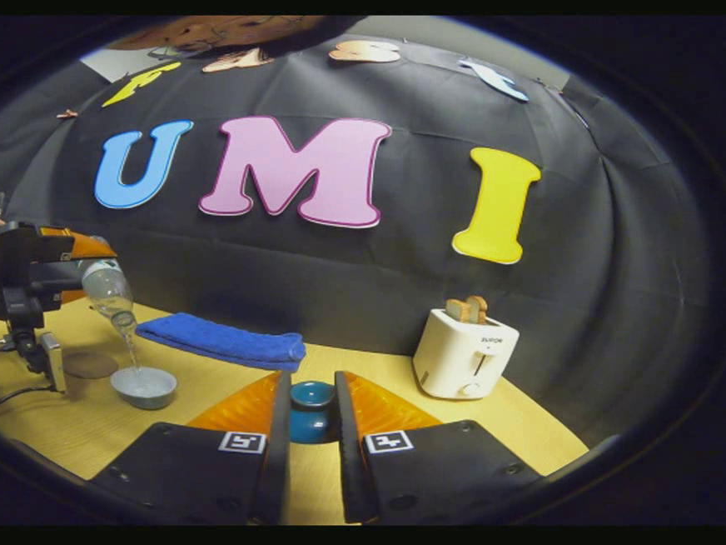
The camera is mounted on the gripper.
Does the lid at 311,401 lie farther from the camera than the cup at 143,386? Yes or no? no
Looking at this photo, what's the depth of the spot at pixel 470,227? Reply in plain English. In this image, the depth of the spot at pixel 470,227 is roughly 48.8 centimetres.
Pick the nearer of the spot at pixel 356,445 and the toaster at 465,350. Reply in plain English. Checking the spot at pixel 356,445 against the toaster at 465,350, the one with less depth is the spot at pixel 356,445.
Please report the distance between the lens and the spot at pixel 397,346. Reply in plain English. The distance from the camera to the spot at pixel 397,346 is 53.3 centimetres.
Compute the depth of the spot at pixel 472,287 in camera coordinates. Reply in plain English. In this image, the depth of the spot at pixel 472,287 is roughly 51.1 centimetres.
Looking at this photo, what's the depth of the spot at pixel 405,433? Reply in plain English. The scene depth at the spot at pixel 405,433 is 6.8 centimetres.
Could you estimate how far the spot at pixel 371,292 is from the camera? Reply in plain English. The depth of the spot at pixel 371,292 is 50.2 centimetres.
